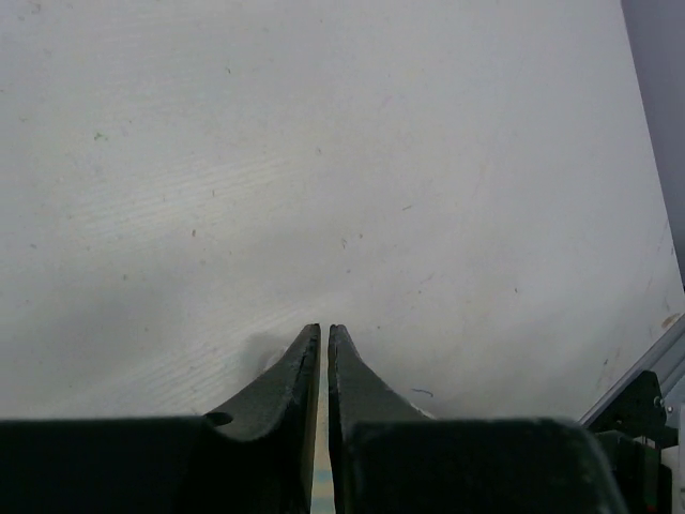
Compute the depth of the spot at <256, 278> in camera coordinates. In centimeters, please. 26.2
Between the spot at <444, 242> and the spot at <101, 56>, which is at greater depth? spot at <444, 242>
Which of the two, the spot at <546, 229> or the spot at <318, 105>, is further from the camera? spot at <546, 229>
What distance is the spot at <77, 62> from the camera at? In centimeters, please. 21.8
